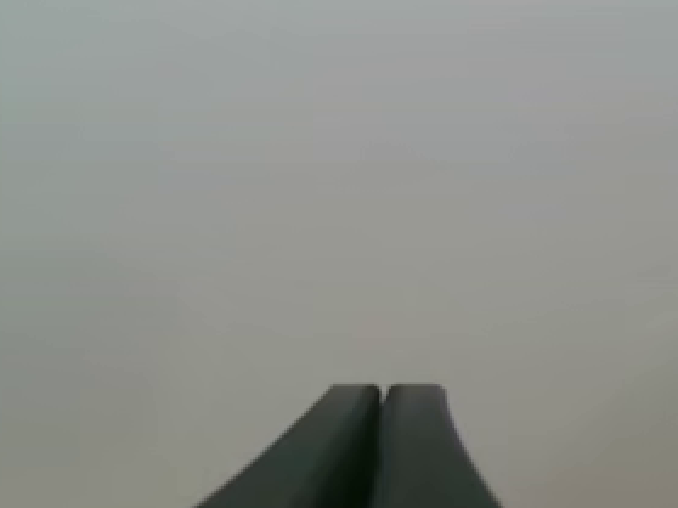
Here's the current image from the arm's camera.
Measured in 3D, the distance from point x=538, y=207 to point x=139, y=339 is 22 centimeters.
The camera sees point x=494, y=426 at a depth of 50 centimeters.
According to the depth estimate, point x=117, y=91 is 48 centimeters from the camera.
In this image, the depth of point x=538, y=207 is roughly 48 centimeters.
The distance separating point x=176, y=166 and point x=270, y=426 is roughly 14 centimeters.
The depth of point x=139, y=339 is 51 centimeters.
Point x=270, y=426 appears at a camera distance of 51 centimeters.
